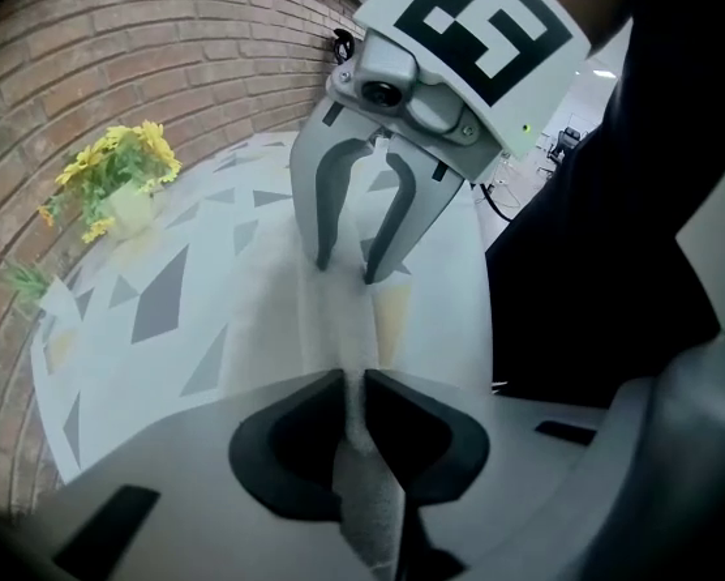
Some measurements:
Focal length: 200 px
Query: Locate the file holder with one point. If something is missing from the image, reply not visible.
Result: not visible
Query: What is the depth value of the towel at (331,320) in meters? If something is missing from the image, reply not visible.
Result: 0.144
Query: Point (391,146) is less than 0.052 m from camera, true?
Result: no
